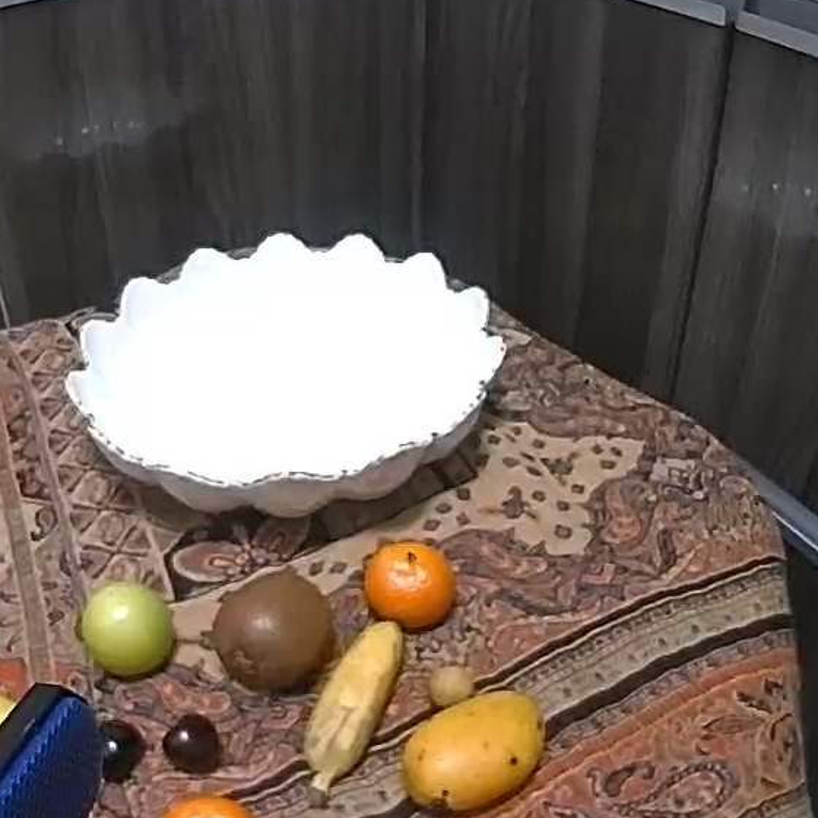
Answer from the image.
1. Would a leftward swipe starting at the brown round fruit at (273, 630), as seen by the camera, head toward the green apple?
Yes
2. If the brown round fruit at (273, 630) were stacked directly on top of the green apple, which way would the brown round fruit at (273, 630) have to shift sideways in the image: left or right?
Left
